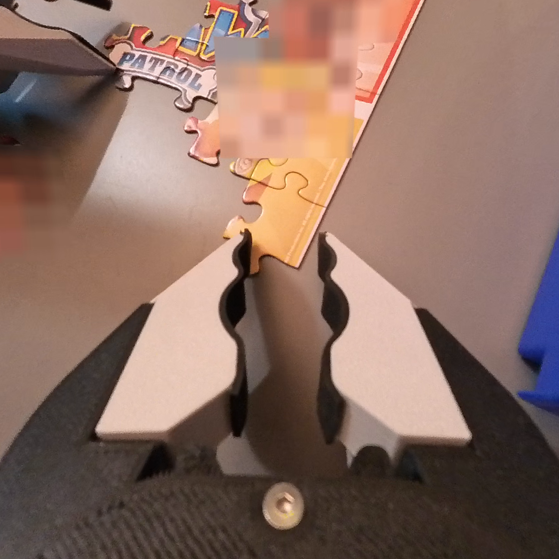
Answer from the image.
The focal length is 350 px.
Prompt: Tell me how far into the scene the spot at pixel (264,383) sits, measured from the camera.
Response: 14.5 centimeters

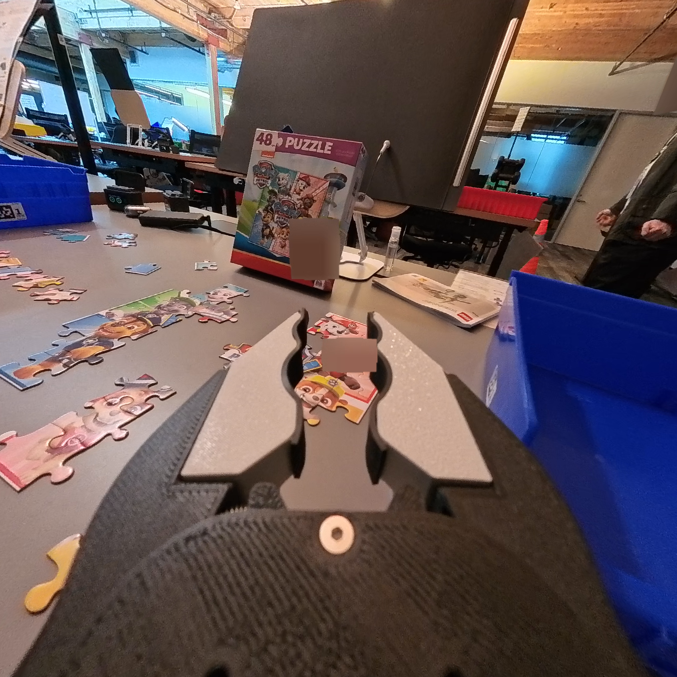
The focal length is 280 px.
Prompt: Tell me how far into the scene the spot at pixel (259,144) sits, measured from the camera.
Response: 44.6 centimeters

